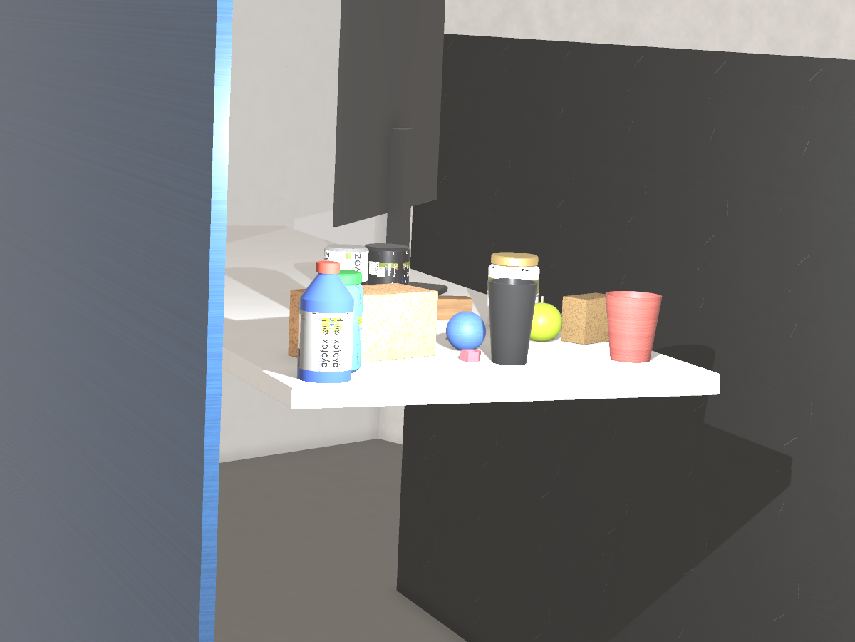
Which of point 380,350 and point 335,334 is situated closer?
point 335,334

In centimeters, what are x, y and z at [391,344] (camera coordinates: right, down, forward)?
(-4.9, 3.3, 286.5)

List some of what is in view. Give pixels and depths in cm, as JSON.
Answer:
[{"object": "box", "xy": [584, 319], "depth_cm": 307.0}, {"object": "bottle", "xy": [325, 328], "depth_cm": 265.5}]

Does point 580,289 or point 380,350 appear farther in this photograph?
point 580,289

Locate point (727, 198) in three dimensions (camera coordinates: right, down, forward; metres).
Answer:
(0.493, -0.201, 3.437)

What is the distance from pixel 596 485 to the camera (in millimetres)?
3887

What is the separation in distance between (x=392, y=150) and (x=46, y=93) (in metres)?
0.570

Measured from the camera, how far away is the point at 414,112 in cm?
360.0

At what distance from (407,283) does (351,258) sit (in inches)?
7.41

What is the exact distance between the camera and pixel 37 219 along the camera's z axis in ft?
11.375

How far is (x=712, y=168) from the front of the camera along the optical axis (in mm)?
3482

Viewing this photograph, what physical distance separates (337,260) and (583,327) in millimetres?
376

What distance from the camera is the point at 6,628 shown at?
3.759 m

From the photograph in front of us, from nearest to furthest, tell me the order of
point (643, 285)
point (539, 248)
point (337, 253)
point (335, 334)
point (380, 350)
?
point (335, 334) → point (380, 350) → point (337, 253) → point (643, 285) → point (539, 248)

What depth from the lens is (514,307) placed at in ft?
9.341

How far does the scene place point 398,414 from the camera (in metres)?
6.463

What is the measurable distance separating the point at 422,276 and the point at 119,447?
95.6 cm

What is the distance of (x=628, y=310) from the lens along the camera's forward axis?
2913mm
